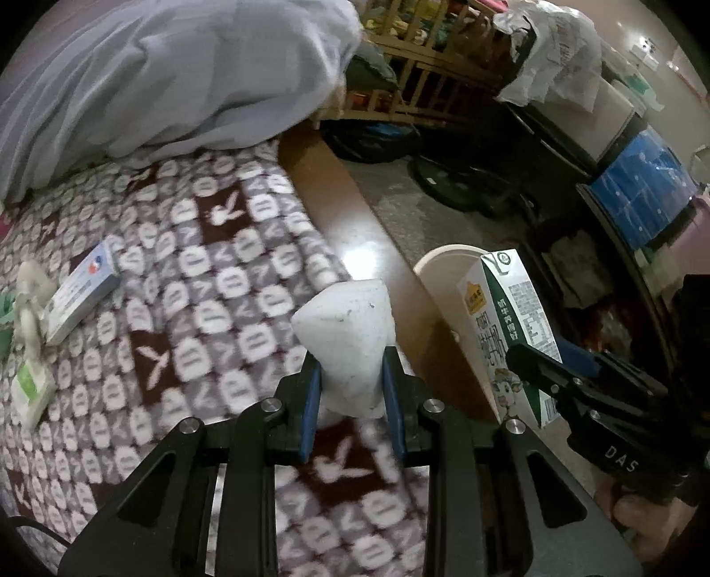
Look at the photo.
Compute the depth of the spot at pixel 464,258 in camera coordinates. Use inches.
about 15.7 inches
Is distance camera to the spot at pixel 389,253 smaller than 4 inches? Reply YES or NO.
NO
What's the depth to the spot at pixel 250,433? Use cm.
about 6.5 centimeters
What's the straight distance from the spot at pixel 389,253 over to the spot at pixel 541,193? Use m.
about 1.273 meters
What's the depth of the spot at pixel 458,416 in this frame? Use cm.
about 7.2 centimeters
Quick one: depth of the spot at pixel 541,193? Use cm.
about 103.6 centimeters
